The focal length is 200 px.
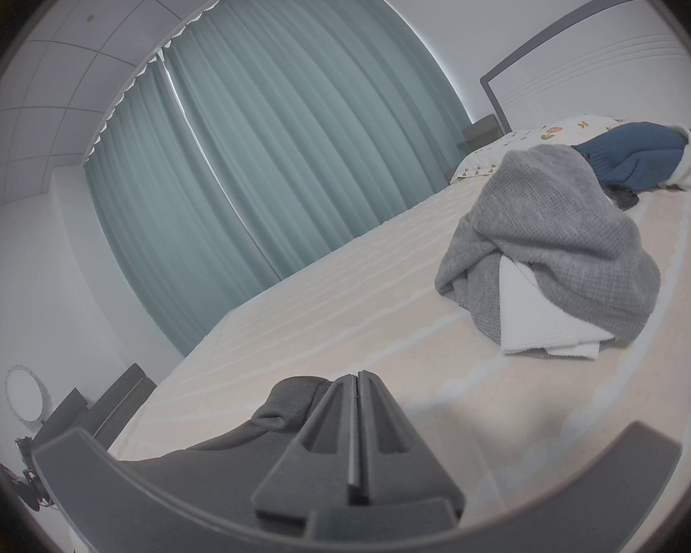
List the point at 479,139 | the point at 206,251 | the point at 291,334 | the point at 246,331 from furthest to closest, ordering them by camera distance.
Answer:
the point at 206,251 > the point at 479,139 > the point at 246,331 > the point at 291,334

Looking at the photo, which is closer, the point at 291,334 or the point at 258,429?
the point at 258,429

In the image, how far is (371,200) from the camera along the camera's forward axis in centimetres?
120.4

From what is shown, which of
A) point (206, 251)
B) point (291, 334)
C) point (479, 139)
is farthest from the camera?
point (206, 251)

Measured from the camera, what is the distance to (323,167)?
1.15 m

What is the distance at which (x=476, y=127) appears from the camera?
0.96 metres

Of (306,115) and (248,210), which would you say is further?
(248,210)

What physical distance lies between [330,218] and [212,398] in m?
1.12

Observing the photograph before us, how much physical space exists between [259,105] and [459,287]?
1.54m

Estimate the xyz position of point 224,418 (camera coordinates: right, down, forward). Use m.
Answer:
(-0.185, 0.216, 0.241)

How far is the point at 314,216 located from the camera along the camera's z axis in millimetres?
1248

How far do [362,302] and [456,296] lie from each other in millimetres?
174

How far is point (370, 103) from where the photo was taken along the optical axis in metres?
1.00

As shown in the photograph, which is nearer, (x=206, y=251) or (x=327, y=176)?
(x=327, y=176)

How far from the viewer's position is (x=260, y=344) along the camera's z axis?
0.43 metres

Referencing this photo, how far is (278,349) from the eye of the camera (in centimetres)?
36.8

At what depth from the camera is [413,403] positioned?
0.465 ft

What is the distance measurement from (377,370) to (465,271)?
14.9 cm

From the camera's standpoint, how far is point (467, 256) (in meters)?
0.20

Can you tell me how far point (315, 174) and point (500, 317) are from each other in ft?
4.17

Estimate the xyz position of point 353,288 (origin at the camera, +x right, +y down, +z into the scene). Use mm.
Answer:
(17, 26, 439)

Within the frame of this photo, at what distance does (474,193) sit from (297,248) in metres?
1.07

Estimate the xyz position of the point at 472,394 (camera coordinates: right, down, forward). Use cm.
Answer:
(9.2, 8.7, 12.0)
